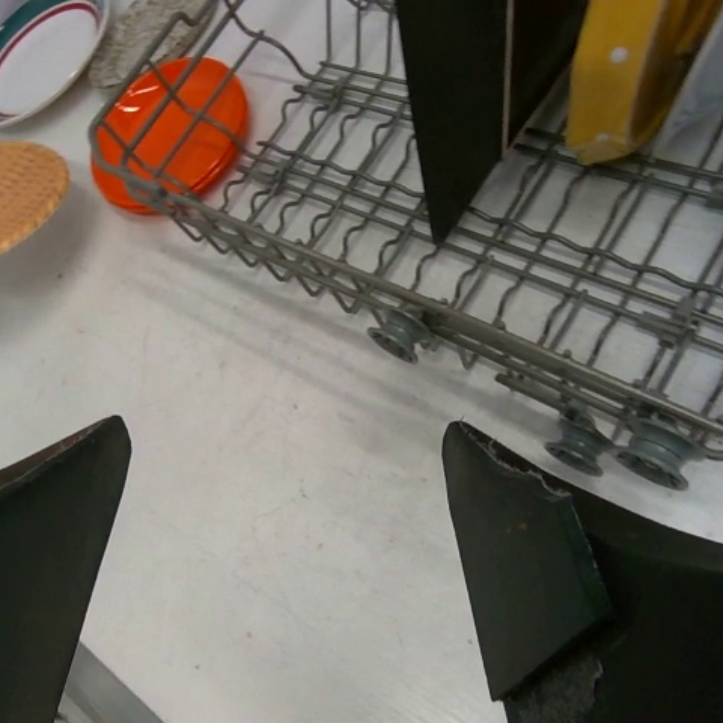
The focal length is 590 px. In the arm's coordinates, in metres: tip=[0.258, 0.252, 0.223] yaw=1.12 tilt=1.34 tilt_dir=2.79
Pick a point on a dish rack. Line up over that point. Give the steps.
Dish rack: at (615, 292)
Spot straight below the gripper: (435, 547)
Error right in the picture ≈ 0.114 m
Error up in the picture ≈ 0.135 m
Picture right, in the arm's axes = (cos(yaw), sin(yaw)) = (cos(1.12), sin(1.12)) = (0.436, 0.900)
Picture up, in the arm's axes = (-sin(yaw), cos(yaw)) = (-0.900, 0.436)
Move = error right * picture right + error up * picture up = 0.114 * (0.436, 0.900) + 0.135 * (-0.900, 0.436) = (-0.072, 0.161) m
Goal = tip + move = (0.258, 0.252) + (-0.072, 0.161) = (0.186, 0.413) m
Length of the move = sqrt((-0.072)^2 + 0.161^2) = 0.176 m
Lined up before moving (within 0.02 m)? 0.176 >= 0.02, so no
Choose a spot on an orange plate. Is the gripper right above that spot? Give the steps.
Orange plate: at (207, 151)
Spot straight below the gripper: (435, 547)
Error right in the picture ≈ -0.152 m
Error up in the picture ≈ 0.310 m
Picture right, in the arm's axes = (cos(yaw), sin(yaw)) = (cos(1.12), sin(1.12)) = (0.436, 0.900)
Picture up, in the arm's axes = (-sin(yaw), cos(yaw)) = (-0.900, 0.436)
Move = error right * picture right + error up * picture up = -0.152 * (0.436, 0.900) + 0.310 * (-0.900, 0.436) = (-0.345, -0.002) m
Goal = tip + move = (0.258, 0.252) + (-0.345, -0.002) = (-0.087, 0.250) m
Length of the move = sqrt((-0.345)^2 + (-0.002)^2) = 0.345 m
Lined up (within 0.02 m)? 0.345 >= 0.02, so no
